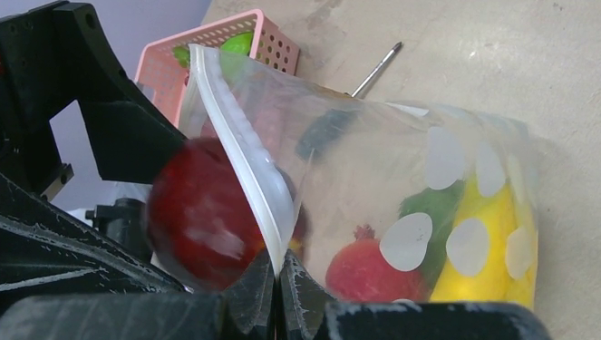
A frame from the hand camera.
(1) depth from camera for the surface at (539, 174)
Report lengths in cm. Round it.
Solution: About 31 cm.
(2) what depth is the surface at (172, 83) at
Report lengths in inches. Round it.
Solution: About 26 in.
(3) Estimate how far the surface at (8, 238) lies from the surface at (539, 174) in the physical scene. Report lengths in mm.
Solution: About 337 mm.
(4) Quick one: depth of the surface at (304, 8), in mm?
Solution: About 527 mm.
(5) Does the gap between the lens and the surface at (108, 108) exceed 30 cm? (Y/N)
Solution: N.
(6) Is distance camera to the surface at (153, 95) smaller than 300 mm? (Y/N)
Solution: N.
